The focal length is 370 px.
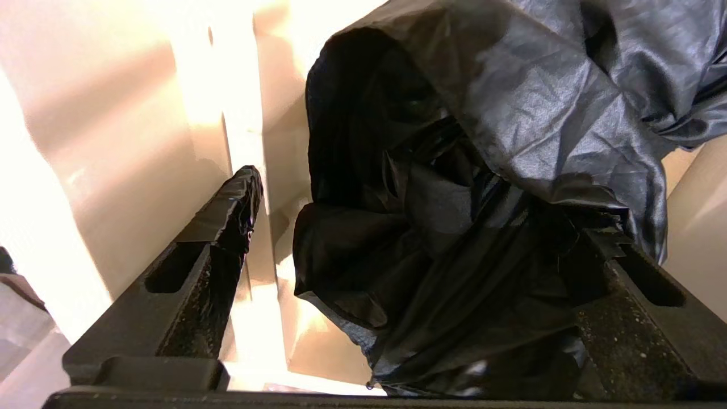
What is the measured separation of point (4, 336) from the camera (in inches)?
29.38
